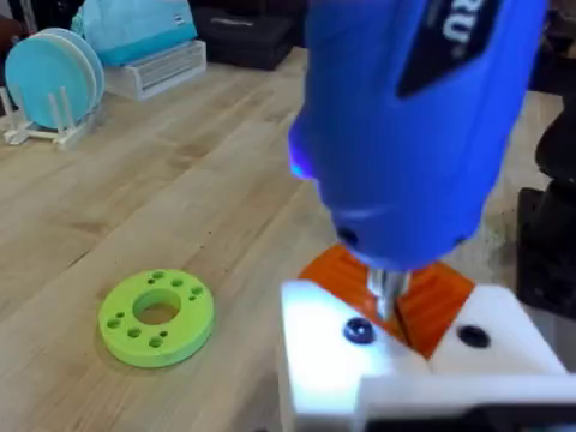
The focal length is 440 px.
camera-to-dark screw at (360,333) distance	12 centimetres.
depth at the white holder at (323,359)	11 centimetres.
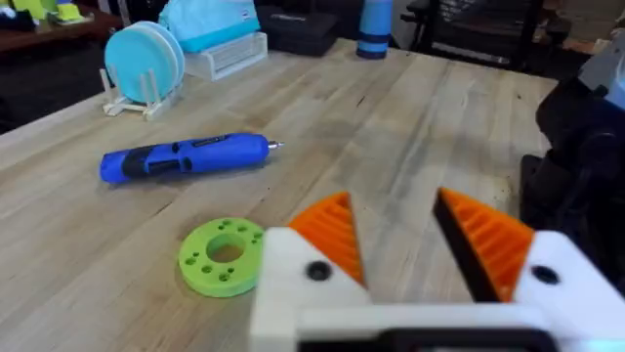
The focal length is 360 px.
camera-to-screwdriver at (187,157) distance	44 centimetres.
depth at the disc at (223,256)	36 centimetres.
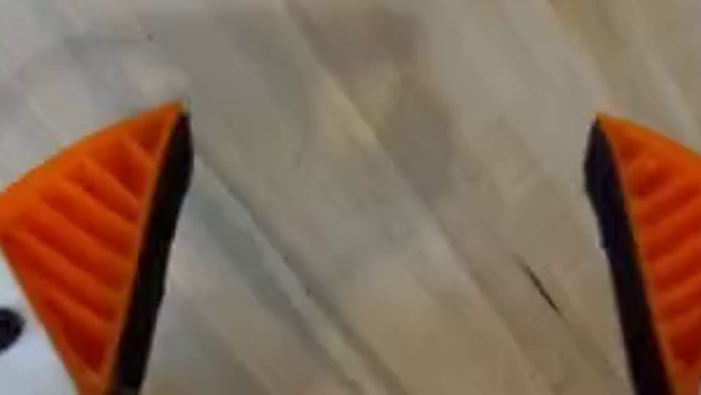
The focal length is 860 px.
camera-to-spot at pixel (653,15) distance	54 centimetres.
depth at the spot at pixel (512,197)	54 centimetres.
